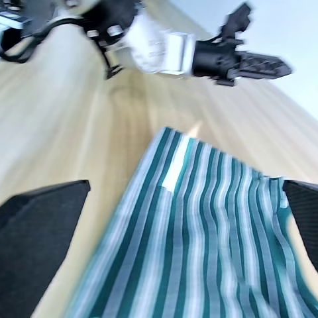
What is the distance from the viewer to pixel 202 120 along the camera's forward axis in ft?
1.298

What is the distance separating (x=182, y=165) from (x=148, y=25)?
18.8cm

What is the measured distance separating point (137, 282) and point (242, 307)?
0.093m

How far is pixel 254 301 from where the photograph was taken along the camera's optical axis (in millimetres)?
167

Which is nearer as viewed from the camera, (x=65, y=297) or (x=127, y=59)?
(x=65, y=297)

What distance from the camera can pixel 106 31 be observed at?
0.262m

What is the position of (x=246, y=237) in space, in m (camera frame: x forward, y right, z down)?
(0.219, 0.099, 0.088)

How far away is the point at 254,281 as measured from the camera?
0.182 meters

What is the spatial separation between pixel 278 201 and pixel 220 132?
6.44 inches

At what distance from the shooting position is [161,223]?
0.635 feet

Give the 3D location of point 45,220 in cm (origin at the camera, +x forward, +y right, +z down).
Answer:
(6.5, -3.6, 2.0)

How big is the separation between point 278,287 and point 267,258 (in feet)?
0.096

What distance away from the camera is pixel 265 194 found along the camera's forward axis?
0.286 m

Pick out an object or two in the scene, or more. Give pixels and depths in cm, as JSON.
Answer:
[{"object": "striped cloth", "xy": [210, 225], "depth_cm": 21.2}]

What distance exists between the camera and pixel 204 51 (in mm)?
299

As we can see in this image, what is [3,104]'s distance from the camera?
0.247m

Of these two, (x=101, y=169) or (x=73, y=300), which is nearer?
(x=73, y=300)

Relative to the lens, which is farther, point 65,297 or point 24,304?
point 65,297
